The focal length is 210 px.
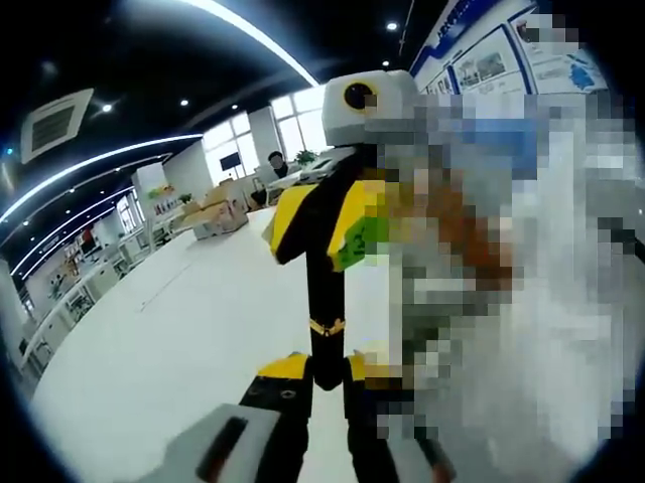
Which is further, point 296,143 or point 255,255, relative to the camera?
point 296,143

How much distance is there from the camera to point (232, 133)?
4.538 meters

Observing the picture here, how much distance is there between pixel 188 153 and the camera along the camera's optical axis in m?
4.735

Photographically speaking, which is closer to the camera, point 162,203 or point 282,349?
point 282,349

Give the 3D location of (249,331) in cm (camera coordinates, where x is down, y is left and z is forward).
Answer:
(10.9, 11.1, 27.6)

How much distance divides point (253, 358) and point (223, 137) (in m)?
6.120

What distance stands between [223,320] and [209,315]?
0.141 ft

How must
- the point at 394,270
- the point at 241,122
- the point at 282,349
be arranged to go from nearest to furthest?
the point at 282,349
the point at 394,270
the point at 241,122

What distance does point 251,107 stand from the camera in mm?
4068

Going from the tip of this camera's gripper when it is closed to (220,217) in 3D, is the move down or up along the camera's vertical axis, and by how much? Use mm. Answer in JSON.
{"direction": "up", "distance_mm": 194}

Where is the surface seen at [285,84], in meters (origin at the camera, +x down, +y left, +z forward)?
(-3.662, 0.887, 3.401)

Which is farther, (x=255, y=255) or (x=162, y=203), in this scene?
(x=162, y=203)

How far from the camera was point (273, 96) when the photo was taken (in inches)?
150.49

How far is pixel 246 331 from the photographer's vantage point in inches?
10.91

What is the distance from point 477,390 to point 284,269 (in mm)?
379

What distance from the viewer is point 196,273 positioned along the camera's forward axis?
0.509 m

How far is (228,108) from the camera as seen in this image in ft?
12.240

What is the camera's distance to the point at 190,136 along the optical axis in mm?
4114

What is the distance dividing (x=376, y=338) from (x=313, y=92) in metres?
5.211

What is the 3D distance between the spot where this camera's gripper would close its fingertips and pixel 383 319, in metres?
0.144

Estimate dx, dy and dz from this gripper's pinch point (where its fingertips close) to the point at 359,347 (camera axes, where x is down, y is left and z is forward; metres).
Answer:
(0.051, -0.038, 0.092)

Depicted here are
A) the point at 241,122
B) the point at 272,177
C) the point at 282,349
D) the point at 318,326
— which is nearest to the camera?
the point at 318,326

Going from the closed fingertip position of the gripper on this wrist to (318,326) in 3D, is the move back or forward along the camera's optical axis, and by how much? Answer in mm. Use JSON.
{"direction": "back", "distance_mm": 27}

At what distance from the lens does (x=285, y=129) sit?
435.9 centimetres

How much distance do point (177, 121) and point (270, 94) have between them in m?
2.264

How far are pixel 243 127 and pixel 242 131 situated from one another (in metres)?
0.113

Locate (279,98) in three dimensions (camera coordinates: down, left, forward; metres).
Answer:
(-3.760, 1.137, 3.988)
